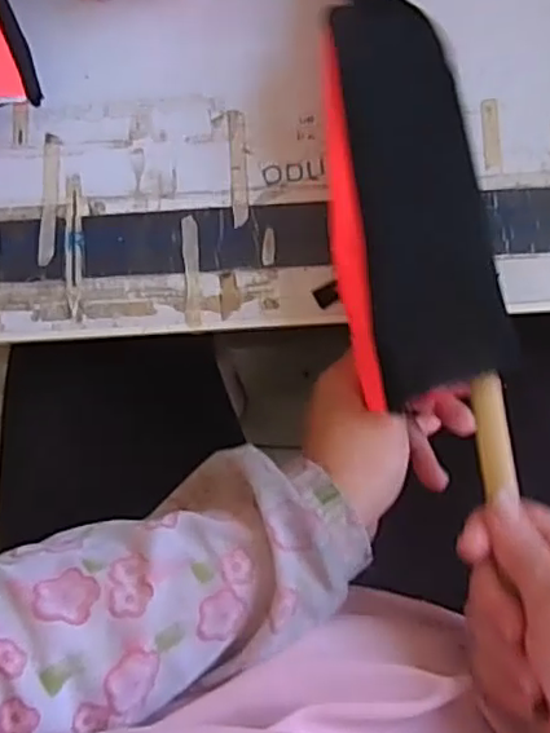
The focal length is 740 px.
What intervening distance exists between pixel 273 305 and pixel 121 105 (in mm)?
159

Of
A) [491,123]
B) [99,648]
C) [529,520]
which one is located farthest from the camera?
[491,123]

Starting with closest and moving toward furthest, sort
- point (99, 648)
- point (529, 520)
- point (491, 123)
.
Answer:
point (99, 648) < point (529, 520) < point (491, 123)

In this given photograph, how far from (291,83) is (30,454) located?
1.025 feet

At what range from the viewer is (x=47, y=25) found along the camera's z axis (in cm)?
44.5

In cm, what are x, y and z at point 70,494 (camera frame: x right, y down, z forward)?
(-14.6, 8.8, 54.8)

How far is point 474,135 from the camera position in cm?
42.4

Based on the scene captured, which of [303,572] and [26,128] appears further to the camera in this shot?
[26,128]

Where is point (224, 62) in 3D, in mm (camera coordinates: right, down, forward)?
(-32, -191, 440)

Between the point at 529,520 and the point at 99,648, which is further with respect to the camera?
the point at 529,520

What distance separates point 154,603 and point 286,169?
0.811 ft

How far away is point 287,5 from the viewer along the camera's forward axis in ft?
1.428

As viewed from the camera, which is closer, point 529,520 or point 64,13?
point 529,520

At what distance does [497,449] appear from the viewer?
14.97 inches

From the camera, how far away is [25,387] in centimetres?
53.3

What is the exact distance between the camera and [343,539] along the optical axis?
373 millimetres

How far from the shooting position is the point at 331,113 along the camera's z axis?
398 mm

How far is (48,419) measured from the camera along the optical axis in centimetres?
54.3

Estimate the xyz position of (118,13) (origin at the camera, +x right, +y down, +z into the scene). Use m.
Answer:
(-0.100, -0.226, 0.445)

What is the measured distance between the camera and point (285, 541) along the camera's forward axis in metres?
0.357

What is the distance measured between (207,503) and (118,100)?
24.9cm

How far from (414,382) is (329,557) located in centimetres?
9.8

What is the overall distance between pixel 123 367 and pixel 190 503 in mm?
182
